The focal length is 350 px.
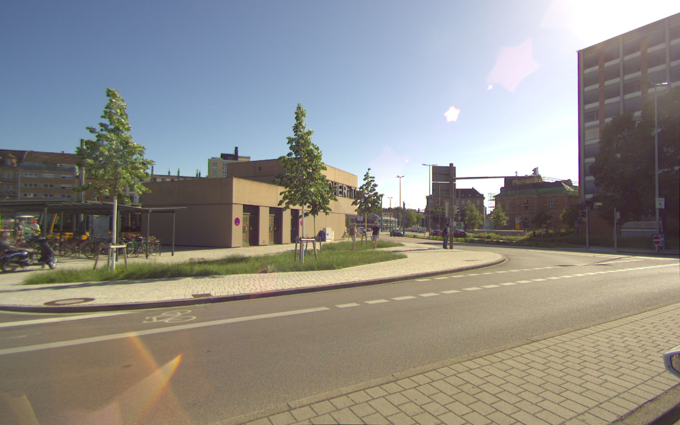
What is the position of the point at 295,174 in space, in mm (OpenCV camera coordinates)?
(-1781, -1484, 13223)

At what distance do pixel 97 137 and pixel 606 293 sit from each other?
1441 cm

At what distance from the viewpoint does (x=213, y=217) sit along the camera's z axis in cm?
2378

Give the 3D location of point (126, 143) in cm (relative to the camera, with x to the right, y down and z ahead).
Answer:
(-686, -217, 1108)

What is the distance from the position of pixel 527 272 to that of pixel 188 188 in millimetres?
22050

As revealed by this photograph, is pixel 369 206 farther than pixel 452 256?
Yes

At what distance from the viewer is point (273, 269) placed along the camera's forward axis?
38.1 ft

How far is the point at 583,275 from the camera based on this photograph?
9.95 m

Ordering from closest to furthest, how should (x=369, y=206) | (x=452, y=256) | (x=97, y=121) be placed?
1. (x=97, y=121)
2. (x=452, y=256)
3. (x=369, y=206)

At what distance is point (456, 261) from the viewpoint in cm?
1366

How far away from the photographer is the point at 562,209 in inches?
2842

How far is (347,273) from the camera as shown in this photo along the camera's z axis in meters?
10.2

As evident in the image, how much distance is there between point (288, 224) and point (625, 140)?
4275 centimetres

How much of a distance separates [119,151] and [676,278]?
16.6 m

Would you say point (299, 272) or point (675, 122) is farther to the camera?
point (675, 122)

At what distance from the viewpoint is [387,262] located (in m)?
13.6

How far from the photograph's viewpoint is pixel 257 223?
84.6ft

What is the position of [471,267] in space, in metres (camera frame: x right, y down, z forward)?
(4.53, 1.76, 12.24)

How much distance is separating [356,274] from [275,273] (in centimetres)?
251

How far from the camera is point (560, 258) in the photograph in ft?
51.7

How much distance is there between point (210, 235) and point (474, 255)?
1698cm

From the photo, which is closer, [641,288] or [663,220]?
[641,288]

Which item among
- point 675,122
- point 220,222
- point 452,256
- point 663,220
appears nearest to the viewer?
point 452,256
